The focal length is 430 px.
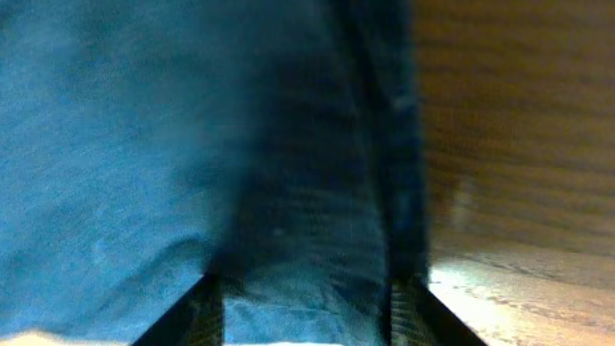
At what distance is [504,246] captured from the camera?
0.10 meters

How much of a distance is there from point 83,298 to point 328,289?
8.0cm

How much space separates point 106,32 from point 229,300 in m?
0.07

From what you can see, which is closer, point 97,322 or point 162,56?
point 162,56

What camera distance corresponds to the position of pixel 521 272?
0.320 feet

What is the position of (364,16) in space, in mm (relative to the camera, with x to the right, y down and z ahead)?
(11, -31, 84)

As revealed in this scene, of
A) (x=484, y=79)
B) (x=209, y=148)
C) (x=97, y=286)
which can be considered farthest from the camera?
(x=97, y=286)

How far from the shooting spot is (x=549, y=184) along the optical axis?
0.09m

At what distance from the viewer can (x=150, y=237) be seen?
12.0 centimetres

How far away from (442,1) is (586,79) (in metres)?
0.03

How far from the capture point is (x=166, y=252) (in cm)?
12.1

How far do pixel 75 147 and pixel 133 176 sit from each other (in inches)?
0.70

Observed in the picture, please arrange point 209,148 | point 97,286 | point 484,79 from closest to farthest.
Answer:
point 484,79 → point 209,148 → point 97,286

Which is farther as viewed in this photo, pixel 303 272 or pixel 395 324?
pixel 303 272

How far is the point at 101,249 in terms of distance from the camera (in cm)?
12.6

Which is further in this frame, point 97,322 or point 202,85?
point 97,322

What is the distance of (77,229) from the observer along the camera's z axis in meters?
0.12

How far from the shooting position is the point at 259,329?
0.405 ft

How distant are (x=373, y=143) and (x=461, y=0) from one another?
0.03 meters

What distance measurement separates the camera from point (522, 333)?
10.4 centimetres

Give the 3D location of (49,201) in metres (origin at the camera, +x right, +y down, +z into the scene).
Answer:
(-0.074, 0.008, 0.123)

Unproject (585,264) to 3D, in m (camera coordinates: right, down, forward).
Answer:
(0.060, 0.019, 0.093)

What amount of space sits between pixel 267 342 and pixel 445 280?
0.178ft
